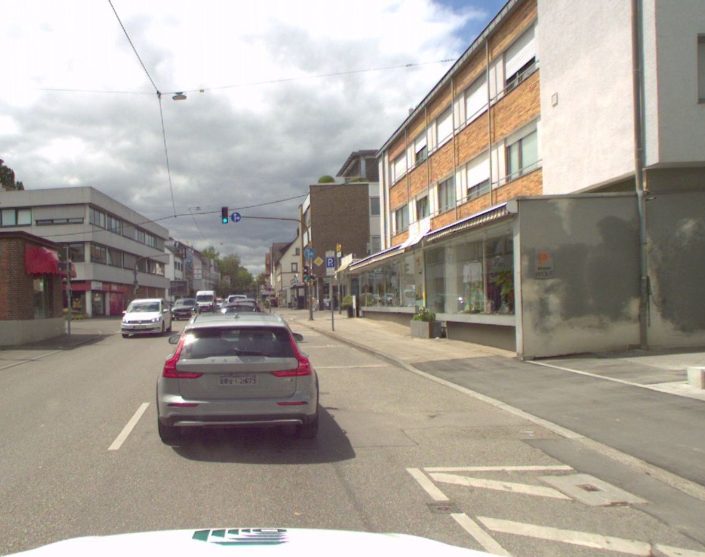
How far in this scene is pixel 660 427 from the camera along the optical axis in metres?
7.20

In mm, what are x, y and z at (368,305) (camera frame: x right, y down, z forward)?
(595, 1534, 33143)

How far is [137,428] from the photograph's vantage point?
6917 millimetres

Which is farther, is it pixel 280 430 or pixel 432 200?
pixel 432 200

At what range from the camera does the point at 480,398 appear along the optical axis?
30.9ft

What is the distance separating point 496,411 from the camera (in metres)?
8.45

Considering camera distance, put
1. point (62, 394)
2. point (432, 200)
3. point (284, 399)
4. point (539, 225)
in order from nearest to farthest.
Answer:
point (284, 399)
point (62, 394)
point (539, 225)
point (432, 200)

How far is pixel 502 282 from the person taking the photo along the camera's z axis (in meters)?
16.0

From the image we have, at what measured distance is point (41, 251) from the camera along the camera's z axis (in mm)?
20677

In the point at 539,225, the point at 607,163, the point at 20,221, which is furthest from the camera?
the point at 20,221

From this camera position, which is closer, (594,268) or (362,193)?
(594,268)

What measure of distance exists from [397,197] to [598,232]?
798 inches

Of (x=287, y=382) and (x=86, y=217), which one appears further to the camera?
(x=86, y=217)

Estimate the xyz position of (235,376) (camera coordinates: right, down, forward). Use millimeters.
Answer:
(-1236, 1000, 5830)

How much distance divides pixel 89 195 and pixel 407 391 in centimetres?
4927

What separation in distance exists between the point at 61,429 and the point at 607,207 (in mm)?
11695

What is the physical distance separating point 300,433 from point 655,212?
34.8 feet

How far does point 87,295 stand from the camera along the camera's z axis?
51.2m

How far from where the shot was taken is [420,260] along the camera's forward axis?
24.9 meters

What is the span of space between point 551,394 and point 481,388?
3.68 feet

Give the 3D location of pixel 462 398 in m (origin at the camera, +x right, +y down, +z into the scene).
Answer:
(1.60, 1.87, 9.52)

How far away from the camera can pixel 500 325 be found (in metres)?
15.2

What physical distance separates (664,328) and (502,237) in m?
5.40
